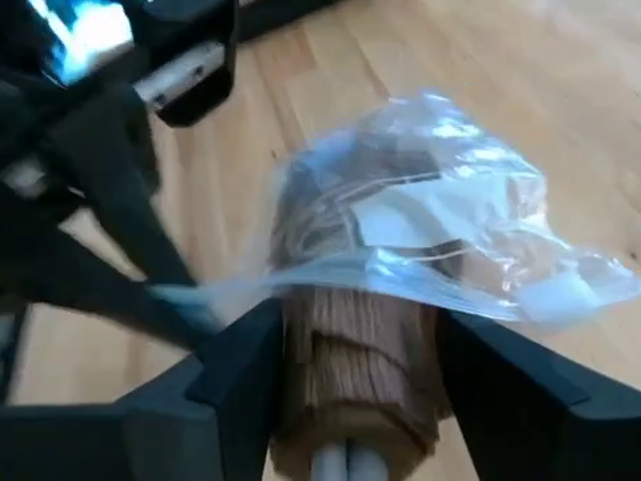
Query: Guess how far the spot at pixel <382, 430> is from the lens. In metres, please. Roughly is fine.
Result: 0.08
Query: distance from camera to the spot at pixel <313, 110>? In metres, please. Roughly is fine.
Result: 0.41
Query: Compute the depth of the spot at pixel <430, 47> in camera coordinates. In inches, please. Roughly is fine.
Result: 16
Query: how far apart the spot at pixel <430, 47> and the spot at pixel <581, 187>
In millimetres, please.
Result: 214
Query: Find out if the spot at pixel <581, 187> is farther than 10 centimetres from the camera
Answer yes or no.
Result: Yes.
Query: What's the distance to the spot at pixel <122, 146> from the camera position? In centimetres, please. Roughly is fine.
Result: 12
